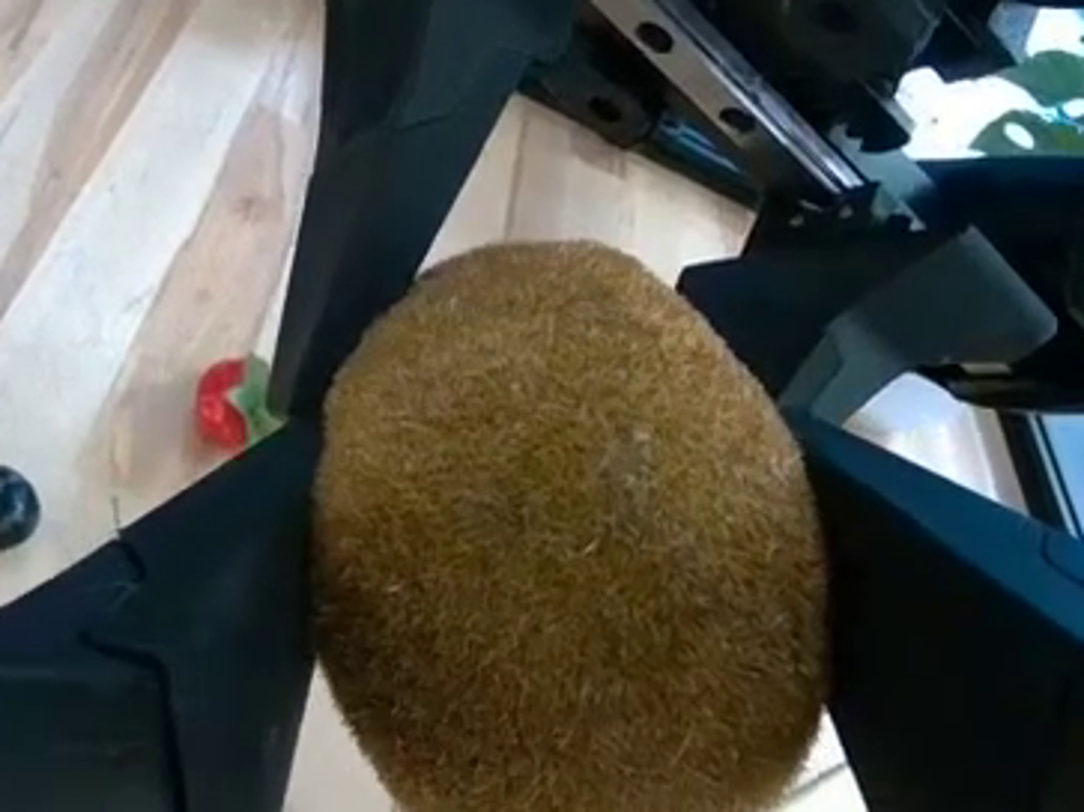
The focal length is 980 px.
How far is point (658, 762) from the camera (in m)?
0.081
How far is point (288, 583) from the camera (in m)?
0.084
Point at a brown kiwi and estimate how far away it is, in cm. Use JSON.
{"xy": [574, 574], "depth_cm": 8.2}
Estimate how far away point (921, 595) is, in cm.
7.5
